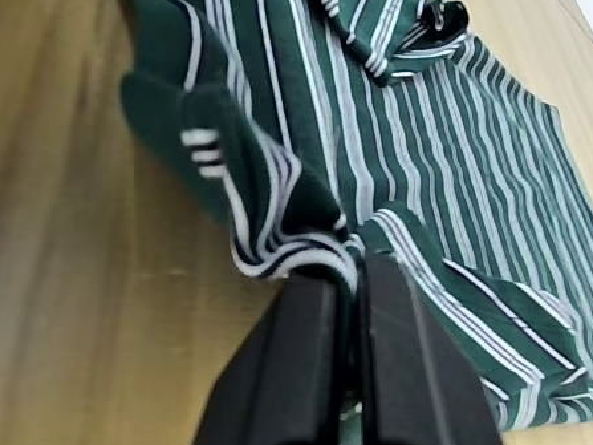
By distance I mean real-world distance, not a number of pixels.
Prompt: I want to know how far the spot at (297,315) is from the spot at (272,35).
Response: The spot at (272,35) lies at a distance from the spot at (297,315) of about 167 millimetres.

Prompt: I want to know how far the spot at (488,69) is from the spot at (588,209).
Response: The spot at (588,209) lies at a distance from the spot at (488,69) of about 179 millimetres.

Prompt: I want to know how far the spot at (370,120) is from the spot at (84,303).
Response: The spot at (84,303) lies at a distance from the spot at (370,120) of about 172 millimetres.

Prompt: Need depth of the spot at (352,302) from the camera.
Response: The camera is separated from the spot at (352,302) by 76 millimetres.

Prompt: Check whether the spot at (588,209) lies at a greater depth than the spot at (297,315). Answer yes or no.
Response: Yes.

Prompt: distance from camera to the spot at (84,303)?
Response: In camera coordinates, the spot at (84,303) has a depth of 126 millimetres.

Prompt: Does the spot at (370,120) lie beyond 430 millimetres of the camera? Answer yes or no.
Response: No.

